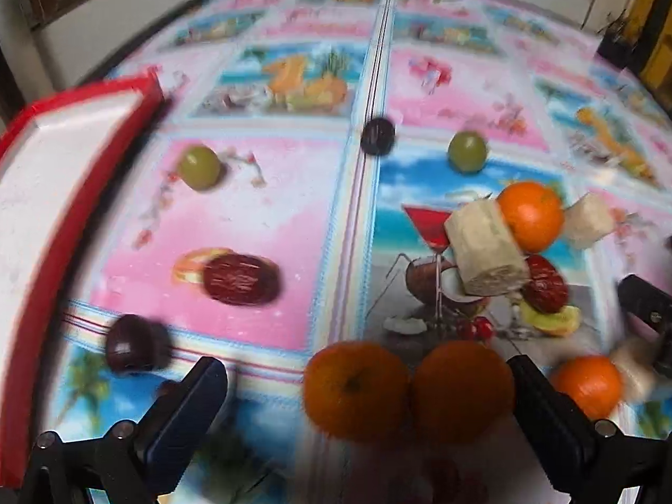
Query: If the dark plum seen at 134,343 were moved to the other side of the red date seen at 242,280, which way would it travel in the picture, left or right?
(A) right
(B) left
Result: A
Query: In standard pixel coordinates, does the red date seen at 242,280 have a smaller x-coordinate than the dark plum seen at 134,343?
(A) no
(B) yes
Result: A
